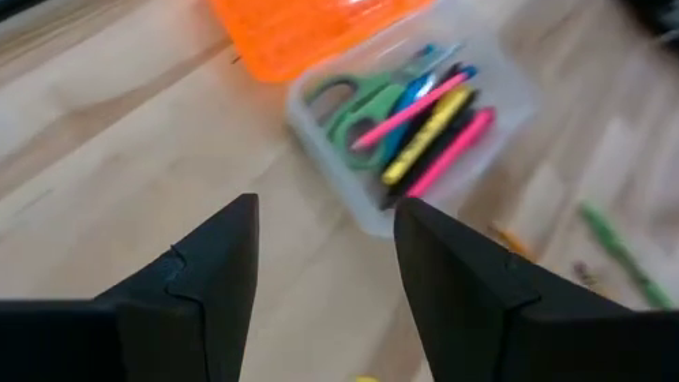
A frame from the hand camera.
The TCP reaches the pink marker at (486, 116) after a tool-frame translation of 16.3 cm to the right, 5.9 cm down and 28.6 cm forward.
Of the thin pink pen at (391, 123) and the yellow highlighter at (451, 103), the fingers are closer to the thin pink pen.
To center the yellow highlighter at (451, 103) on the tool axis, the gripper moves 12.5 cm to the right and 4.3 cm down.
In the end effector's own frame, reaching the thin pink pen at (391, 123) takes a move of 6.4 cm to the right, 4.6 cm down and 22.4 cm forward.
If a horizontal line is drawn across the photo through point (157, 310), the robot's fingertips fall above it.
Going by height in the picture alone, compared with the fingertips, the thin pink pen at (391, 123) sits higher.
